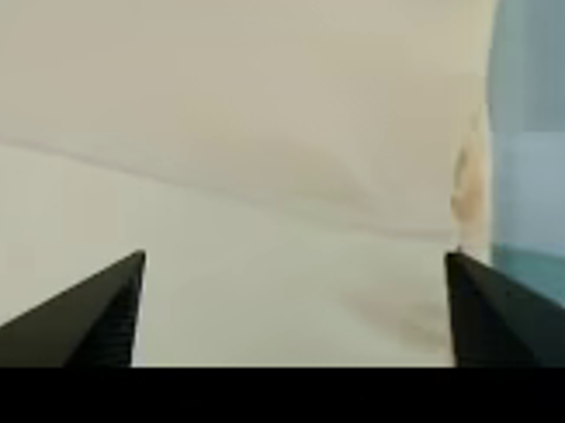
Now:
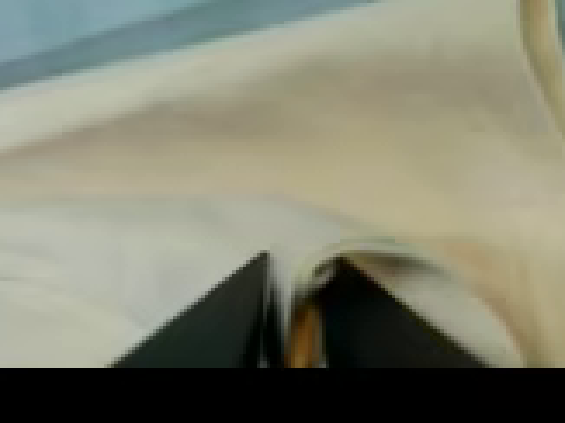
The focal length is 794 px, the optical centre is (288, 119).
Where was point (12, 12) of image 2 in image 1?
out of view
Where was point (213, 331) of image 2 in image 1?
on the gripper
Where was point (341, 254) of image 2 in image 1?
moved
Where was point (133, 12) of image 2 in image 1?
out of view
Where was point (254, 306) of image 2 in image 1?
on the gripper
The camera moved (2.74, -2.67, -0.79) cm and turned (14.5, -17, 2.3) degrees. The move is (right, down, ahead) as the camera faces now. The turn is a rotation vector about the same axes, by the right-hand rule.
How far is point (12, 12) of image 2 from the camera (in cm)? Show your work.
In image 1: out of view, so can't triangulate
Depth ≈ 32.7 cm
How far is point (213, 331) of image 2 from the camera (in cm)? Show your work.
In image 1: it moves with the camera, so can't triangulate
Depth ≈ 14.5 cm
